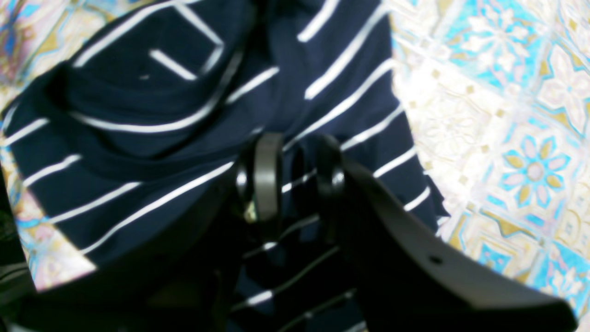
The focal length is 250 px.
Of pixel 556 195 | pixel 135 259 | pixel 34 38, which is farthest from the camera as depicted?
pixel 556 195

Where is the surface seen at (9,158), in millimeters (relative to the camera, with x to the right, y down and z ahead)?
(-214, -6, 185)

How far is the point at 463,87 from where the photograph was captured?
0.217 meters

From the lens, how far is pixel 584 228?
23.0cm

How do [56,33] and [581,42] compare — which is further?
[581,42]

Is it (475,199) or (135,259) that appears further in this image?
(475,199)

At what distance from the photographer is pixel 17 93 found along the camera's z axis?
0.605 feet

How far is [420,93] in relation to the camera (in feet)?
0.699

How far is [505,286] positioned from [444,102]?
20.4cm

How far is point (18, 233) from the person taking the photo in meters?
0.187

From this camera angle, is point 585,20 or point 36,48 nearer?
point 36,48

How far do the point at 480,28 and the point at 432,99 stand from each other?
0.254 feet

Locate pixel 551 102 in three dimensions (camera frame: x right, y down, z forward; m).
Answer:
(0.232, -0.058, 0.226)

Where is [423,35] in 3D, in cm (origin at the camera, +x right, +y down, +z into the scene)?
(10.8, -11.0, 21.2)

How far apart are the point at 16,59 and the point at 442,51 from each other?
335 millimetres

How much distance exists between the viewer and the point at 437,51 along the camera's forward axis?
0.703ft

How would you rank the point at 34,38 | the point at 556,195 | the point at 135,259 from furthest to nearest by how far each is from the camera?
the point at 556,195, the point at 34,38, the point at 135,259

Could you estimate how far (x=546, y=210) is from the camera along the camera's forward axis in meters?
0.226

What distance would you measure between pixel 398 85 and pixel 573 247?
0.224 m

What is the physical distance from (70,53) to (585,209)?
1.504 ft

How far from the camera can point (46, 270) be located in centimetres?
18.5

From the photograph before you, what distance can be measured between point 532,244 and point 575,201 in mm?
61

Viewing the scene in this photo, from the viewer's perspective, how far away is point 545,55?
0.736ft
